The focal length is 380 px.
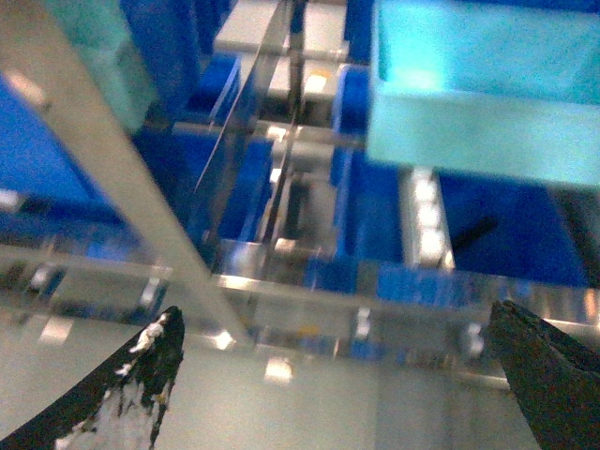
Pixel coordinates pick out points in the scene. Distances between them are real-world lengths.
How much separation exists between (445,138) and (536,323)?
14.11 inches

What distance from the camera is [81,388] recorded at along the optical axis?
0.070m

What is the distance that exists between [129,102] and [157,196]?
0.063 meters

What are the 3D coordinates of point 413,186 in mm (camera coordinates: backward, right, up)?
(-441, 122, 55)

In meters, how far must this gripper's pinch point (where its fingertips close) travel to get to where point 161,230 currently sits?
0.199

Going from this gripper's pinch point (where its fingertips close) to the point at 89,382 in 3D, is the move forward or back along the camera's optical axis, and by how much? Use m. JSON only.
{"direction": "back", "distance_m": 0.029}

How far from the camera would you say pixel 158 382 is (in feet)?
0.274

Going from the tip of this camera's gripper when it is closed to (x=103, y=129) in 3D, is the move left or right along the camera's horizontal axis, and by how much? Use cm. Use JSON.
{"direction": "left", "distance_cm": 10.2}

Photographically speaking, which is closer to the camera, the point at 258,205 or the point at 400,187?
the point at 400,187

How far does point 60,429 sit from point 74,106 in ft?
0.477

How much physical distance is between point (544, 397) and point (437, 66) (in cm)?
59.1

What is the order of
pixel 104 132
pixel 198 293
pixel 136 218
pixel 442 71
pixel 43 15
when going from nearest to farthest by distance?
pixel 43 15 < pixel 104 132 < pixel 136 218 < pixel 198 293 < pixel 442 71

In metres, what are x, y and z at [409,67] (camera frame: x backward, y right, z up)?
(-0.586, 0.155, 0.257)

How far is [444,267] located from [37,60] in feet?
1.161

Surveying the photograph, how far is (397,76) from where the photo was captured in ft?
1.918

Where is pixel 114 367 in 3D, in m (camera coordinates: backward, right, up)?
(-0.074, -0.038, -0.026)

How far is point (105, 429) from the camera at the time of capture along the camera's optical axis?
0.067 metres

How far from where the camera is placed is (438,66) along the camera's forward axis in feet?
1.892

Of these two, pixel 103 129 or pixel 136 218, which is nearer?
pixel 103 129

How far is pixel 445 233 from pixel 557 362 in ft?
1.154

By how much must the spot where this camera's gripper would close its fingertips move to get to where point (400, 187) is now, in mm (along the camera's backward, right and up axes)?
(-368, 105, 78)

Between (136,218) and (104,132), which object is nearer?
(104,132)

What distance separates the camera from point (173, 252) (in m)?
0.298

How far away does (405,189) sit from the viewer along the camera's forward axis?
448 mm

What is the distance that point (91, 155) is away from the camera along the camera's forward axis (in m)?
0.190

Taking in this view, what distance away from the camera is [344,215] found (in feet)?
2.422

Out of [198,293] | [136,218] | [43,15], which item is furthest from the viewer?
[198,293]
